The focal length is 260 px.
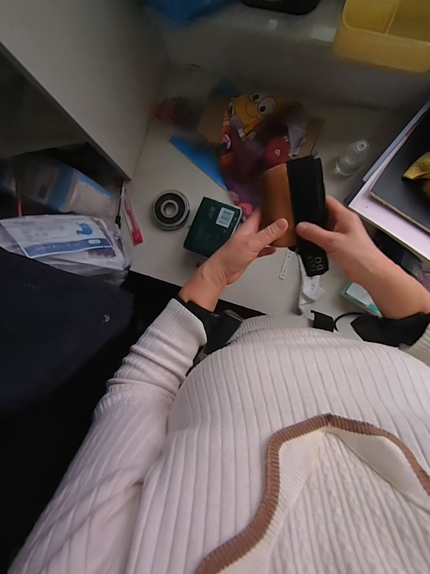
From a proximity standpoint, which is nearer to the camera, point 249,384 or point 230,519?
point 230,519

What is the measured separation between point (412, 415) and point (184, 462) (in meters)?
0.17

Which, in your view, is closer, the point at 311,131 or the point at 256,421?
the point at 256,421

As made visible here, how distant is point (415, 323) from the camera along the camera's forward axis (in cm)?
32.5

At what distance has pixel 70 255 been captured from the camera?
0.37 meters

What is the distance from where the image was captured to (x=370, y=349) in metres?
0.26

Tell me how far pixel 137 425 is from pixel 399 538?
0.20 metres

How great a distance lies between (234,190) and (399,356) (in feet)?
1.52

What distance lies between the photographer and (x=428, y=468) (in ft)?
0.55

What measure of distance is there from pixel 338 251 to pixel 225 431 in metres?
0.27

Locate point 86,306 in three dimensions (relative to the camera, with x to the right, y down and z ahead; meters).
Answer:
(-0.136, 0.020, 0.277)

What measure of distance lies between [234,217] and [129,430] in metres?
0.43

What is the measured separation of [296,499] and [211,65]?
722 millimetres

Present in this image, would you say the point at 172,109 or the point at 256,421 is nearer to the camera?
the point at 256,421

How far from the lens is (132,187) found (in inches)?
24.73

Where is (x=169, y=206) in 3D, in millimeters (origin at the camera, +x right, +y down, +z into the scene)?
(-107, -188, 612)

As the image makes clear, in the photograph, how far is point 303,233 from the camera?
382 mm

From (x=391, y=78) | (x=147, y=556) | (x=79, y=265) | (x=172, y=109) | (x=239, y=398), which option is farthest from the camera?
(x=172, y=109)

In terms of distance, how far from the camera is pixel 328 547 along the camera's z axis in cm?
14.1

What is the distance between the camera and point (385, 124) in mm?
557

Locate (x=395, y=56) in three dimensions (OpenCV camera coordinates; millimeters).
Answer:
(289, -368, 420)

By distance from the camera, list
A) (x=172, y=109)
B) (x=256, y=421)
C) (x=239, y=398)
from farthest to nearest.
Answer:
(x=172, y=109)
(x=239, y=398)
(x=256, y=421)

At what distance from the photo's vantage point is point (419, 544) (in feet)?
0.45
